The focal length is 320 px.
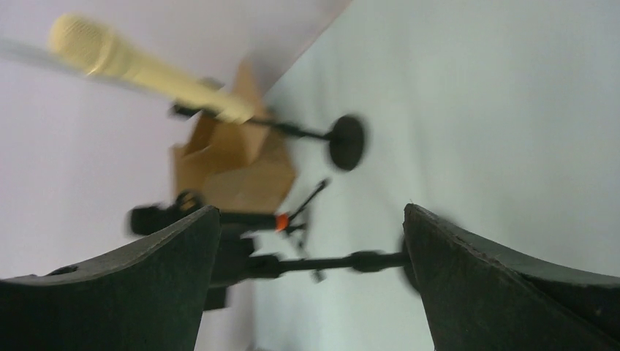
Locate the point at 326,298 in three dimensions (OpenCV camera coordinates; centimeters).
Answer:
(2.6, 23.0, 59.2)

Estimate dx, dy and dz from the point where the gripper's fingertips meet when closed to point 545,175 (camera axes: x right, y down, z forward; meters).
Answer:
(0.245, -0.018, 0.178)

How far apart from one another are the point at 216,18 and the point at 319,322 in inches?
27.11

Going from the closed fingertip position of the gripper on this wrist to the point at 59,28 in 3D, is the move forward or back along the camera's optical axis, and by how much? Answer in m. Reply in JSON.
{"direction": "forward", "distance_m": 0.108}

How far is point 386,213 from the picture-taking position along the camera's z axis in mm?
500

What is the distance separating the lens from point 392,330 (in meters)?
0.461

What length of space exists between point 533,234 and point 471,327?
1.004ft

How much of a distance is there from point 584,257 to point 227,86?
2.943ft

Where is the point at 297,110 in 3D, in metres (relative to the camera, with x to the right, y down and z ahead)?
(-0.036, -0.163, 0.769)

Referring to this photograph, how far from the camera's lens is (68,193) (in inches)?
28.12

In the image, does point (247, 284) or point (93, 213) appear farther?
point (247, 284)

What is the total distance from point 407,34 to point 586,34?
248 mm

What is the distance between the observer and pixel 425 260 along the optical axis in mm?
124

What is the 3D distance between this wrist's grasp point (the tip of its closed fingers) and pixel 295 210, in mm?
578

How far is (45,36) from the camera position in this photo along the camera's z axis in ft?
2.380

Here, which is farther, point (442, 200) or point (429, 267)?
point (442, 200)

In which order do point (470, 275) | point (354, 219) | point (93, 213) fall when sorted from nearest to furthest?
1. point (470, 275)
2. point (354, 219)
3. point (93, 213)

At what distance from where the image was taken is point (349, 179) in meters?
0.583

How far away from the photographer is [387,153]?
1.687 ft

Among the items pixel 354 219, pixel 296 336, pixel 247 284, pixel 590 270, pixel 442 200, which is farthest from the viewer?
pixel 247 284

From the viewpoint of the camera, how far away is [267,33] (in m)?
0.758

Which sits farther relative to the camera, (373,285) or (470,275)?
(373,285)

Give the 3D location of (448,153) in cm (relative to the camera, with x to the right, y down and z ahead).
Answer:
(18.4, -3.1, 42.3)

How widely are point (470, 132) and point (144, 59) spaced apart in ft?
1.266

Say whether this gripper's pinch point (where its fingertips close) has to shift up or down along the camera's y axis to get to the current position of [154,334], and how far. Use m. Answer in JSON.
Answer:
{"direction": "down", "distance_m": 0.028}

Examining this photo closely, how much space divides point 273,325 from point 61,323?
2.468 ft

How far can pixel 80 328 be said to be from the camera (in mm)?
61
